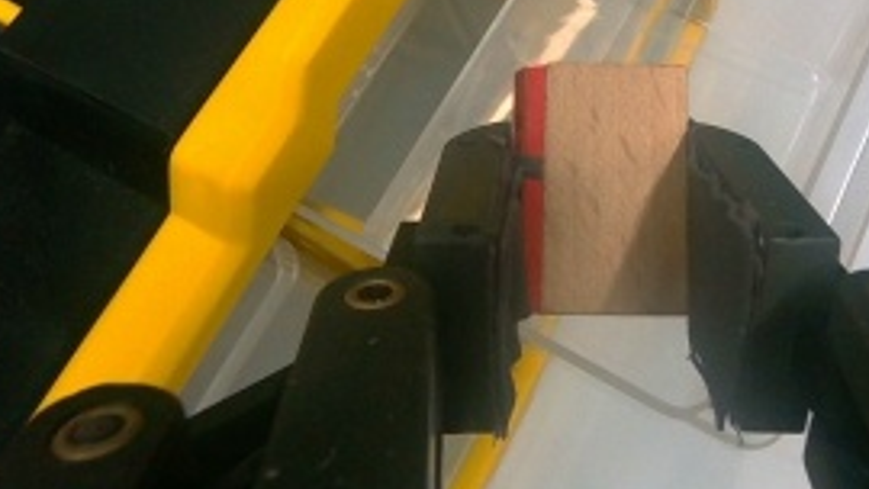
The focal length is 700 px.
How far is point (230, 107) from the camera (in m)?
0.118
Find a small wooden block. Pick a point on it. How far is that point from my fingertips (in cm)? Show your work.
Where the fingertips would meet: pixel (590, 207), depth ≈ 11.4 cm
Small wooden block: pixel (613, 114), depth ≈ 8.6 cm
Ahead = object depth − fingertip depth = 8.6 − 11.4 = -2.8 cm
Right of the fingertips ≈ 0.0 cm
Down from the fingertips ≈ -1.3 cm
Straight-line distance = √(ahead² + right² + down²) = √((-2.8)² + 0.0² + (-1.3)²) = 3.1 cm
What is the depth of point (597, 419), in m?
0.384
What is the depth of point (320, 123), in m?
0.125
